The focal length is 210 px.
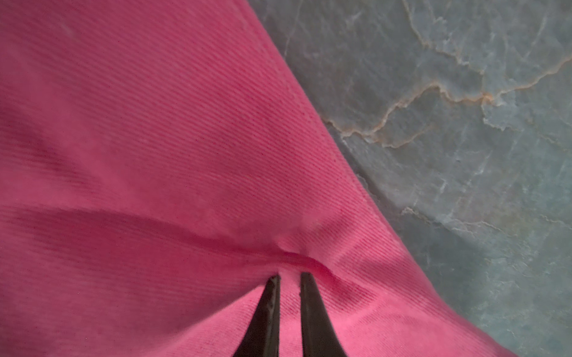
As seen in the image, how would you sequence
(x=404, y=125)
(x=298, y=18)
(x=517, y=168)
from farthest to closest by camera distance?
(x=517, y=168) → (x=404, y=125) → (x=298, y=18)

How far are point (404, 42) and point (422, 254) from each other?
0.117 meters

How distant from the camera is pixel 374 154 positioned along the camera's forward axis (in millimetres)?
98

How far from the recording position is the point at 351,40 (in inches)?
3.07

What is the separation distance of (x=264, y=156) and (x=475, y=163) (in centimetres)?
12.4

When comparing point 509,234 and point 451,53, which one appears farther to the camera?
point 509,234

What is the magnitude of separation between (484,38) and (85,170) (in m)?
0.169

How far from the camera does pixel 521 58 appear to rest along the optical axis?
10.0cm

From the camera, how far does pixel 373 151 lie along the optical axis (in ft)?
0.319

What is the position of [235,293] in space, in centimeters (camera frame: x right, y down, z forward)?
(-2.2, 4.6, 9.1)

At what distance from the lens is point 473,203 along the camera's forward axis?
0.128 m

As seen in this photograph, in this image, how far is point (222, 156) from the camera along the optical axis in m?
0.076

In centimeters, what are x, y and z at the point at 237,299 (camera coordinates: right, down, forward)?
(-2.1, 5.0, 9.3)

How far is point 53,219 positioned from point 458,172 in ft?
0.595

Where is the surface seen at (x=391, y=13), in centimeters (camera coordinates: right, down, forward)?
(4.2, -6.1, 7.8)

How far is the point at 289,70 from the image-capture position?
0.236 ft

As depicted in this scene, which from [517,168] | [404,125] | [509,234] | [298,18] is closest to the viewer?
[298,18]

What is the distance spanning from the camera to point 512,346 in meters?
0.224

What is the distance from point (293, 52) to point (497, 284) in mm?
235

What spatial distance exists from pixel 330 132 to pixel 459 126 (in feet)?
0.243

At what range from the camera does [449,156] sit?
11.0 centimetres

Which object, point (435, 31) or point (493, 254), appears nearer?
point (435, 31)
